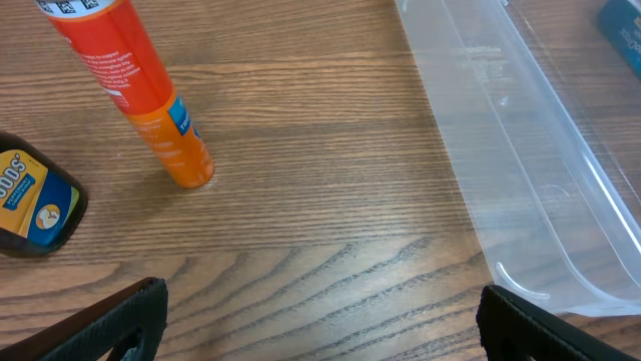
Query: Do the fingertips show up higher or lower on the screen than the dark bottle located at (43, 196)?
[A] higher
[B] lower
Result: [B]
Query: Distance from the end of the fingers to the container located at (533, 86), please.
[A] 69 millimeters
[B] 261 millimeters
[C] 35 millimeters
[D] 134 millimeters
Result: [B]
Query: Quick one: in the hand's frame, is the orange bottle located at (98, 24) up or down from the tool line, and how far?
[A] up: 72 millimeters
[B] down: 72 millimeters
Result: [A]
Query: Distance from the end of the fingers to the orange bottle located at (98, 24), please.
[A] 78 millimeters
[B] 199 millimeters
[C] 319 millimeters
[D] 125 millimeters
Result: [D]
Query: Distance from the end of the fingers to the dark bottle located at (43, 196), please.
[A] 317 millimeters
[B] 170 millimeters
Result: [B]
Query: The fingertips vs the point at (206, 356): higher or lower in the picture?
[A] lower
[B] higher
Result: [B]
